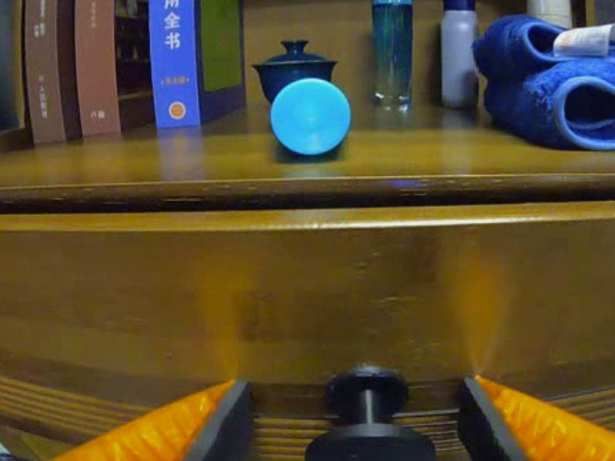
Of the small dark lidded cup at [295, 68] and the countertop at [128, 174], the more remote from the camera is the small dark lidded cup.
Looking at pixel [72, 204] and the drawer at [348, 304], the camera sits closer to the drawer at [348, 304].
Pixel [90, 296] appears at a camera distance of 13.6 centimetres.
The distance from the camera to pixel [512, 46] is 19.9 centimetres.
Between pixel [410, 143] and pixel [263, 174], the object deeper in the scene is pixel [410, 143].
